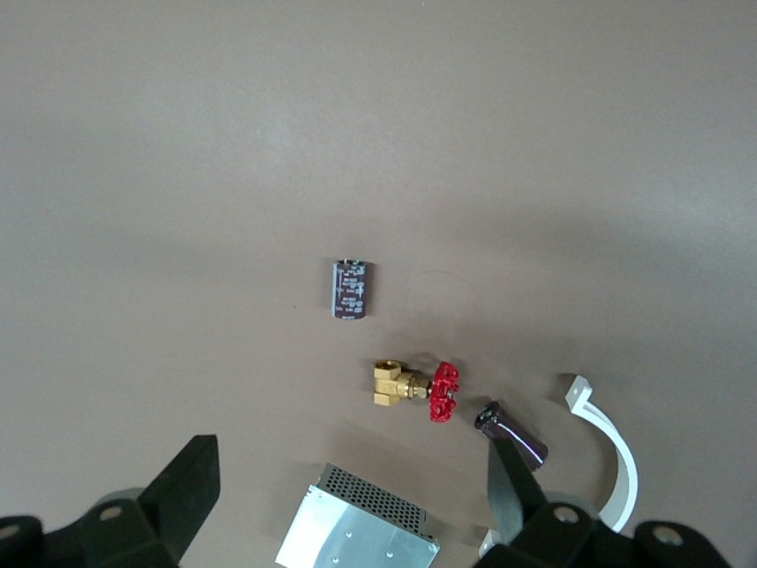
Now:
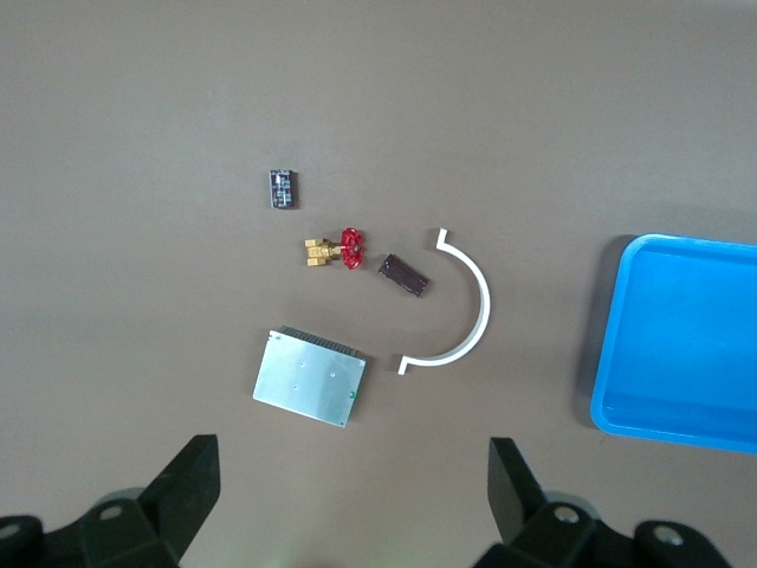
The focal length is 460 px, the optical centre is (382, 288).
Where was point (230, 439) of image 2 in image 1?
out of view
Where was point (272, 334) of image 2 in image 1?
[312, 490]
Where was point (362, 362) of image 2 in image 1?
[434, 546]
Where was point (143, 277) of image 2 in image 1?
[146, 370]
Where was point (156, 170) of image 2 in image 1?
[173, 232]
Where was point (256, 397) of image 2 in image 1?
[280, 560]
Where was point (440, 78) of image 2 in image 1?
[623, 152]
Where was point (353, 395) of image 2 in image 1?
out of view
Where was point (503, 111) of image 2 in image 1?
[715, 217]
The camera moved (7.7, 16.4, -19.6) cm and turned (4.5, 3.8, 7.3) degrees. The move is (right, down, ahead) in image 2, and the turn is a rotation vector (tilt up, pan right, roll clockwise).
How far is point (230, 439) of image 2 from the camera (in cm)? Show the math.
In image 1: out of view, so can't triangulate
Depth ~ 65.7 cm
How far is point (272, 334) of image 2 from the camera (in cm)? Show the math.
In image 1: (312, 490)
Lens distortion: small
With the camera's turn undone = (312, 490) rotated by (-4.5, -3.8, -7.3) degrees = (307, 547)
Disparity in y = 547 - 334 = 213 px
Pixels from centre = 547 - 288 = 259 px
Depth = (focal length * move down - pixels from centre * move ahead) / disparity = (460 * 16.4 - 259 * (-19.6)) / 213 = (7544 - (-5076.4)) / 213 = 12620.4 / 213 = 59.3 cm
